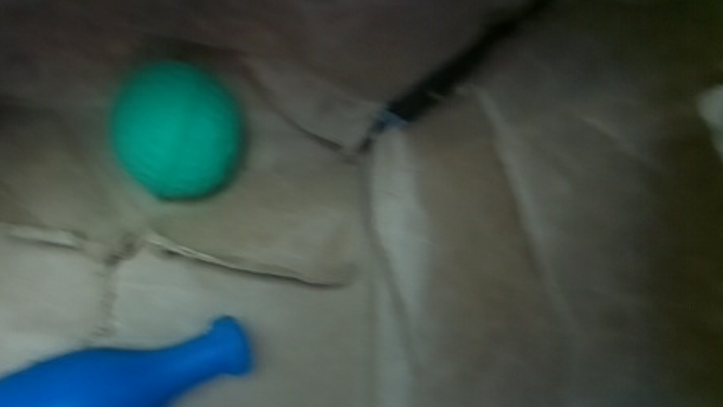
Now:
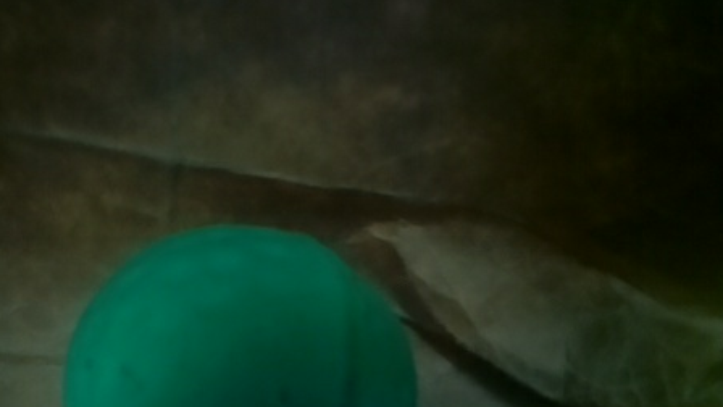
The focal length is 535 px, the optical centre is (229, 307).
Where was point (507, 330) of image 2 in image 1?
[295, 104]
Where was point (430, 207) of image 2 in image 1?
[261, 53]
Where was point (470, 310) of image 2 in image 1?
[282, 95]
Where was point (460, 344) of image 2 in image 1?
[281, 110]
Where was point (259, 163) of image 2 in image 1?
[197, 36]
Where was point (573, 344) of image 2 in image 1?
[317, 110]
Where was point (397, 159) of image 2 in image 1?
[245, 37]
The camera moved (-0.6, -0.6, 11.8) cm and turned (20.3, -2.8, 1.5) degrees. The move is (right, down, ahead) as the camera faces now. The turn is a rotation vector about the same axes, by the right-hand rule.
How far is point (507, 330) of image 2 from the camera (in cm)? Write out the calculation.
In image 1: (295, 104)
Lens distortion: small
Without the rotation = (295, 104) rotated by (-20.3, 2.8, -1.5) degrees = (314, 300)
Shift in x = 314 - 507 = -193 px
Pixels from centre = 314 - 229 = 85 px
Depth = (focal length × move right - pixels from centre × move ahead) / shift = (535 × (-0.6) - 85 × 11.8) / (-193) = (-321 - 1003) / (-193) = -1324 / (-193) = 6.9 cm
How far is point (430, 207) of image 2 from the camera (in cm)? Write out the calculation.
In image 1: (261, 53)
Lens distortion: small
Without the rotation = (261, 53) rotated by (-20.3, 2.8, -1.5) degrees = (280, 258)
Shift in x = 280 - 430 = -150 px
Pixels from centre = 280 - 229 = 51 px
Depth = (focal length × move right - pixels from centre × move ahead) / shift = (535 × (-0.6) - 51 × 11.8) / (-150) = (-321 - 601.8) / (-150) = -922.8 / (-150) = 6.2 cm
